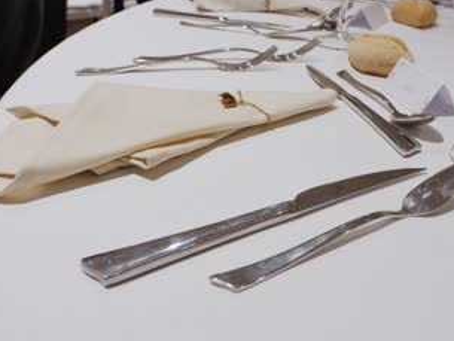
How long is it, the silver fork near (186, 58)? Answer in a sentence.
Measured end to end, the silver fork near (186, 58) is approximately 197 millimeters.
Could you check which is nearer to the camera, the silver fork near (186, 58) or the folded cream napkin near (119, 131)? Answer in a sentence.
Out of the silver fork near (186, 58) and the folded cream napkin near (119, 131), closest to the camera is the folded cream napkin.
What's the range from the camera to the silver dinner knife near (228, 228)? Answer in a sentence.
The z-distance from the camera to the silver dinner knife near (228, 228) is 528 millimeters.
